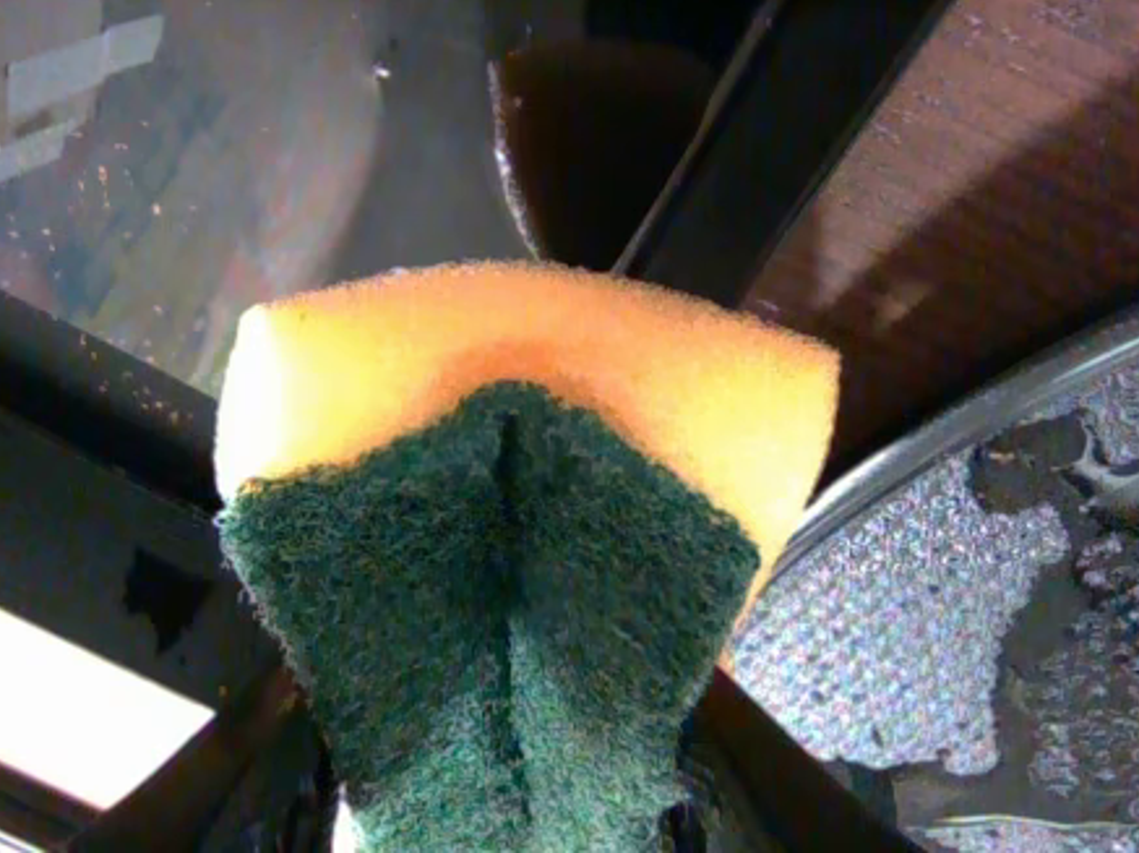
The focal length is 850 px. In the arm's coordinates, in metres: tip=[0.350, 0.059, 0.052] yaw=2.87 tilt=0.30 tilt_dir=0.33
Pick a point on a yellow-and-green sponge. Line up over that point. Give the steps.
Yellow-and-green sponge: at (512, 515)
Going straight down, the gripper lands at: (482, 684)
Error right in the picture ≈ 0.005 m
Error up in the picture ≈ 0.035 m
Picture right, in the arm's axes = (cos(yaw), sin(yaw)) = (cos(2.87), sin(2.87)) = (-0.963, 0.268)
Picture up, in the arm's axes = (-sin(yaw), cos(yaw)) = (-0.268, -0.963)
Move = error right · picture right + error up · picture up = 0.005 · (-0.963, 0.268) + 0.035 · (-0.268, -0.963) = (-0.014, -0.032) m
Target = tip + move = (0.350, 0.059) + (-0.014, -0.032) = (0.336, 0.027) m
Distance to move = √((-0.014)² + (-0.032)²) = 0.035 m
Already lined up (within 0.02 m)? 0.035 ≥ 0.02, so no
